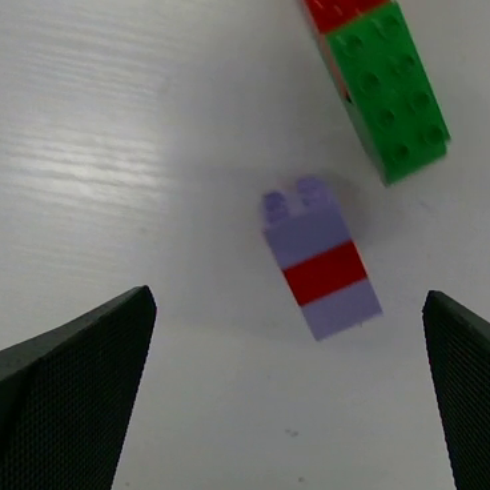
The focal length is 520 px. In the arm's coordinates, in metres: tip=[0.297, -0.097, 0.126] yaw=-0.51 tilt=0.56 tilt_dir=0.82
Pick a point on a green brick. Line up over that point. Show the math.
Green brick: at (396, 115)
Spot straight below the gripper: (271, 232)
Error right in the image ≈ 0.054 m
Error up in the image ≈ 0.042 m
Image right, in the arm's axes = (cos(yaw), sin(yaw)) = (cos(-0.51), sin(-0.51)) = (0.873, -0.488)
Image up, in the arm's axes = (-sin(yaw), cos(yaw)) = (0.488, 0.873)
Move = error right * image right + error up * image up = 0.054 * (0.873, -0.488) + 0.042 * (0.488, 0.873) = (0.068, 0.010) m
Target = tip + move = (0.297, -0.097) + (0.068, 0.010) = (0.365, -0.087) m
Length of the move = sqrt(0.068^2 + 0.010^2) = 0.069 m
Lined up before the move (within 0.02 m)? 0.069 >= 0.02, so no
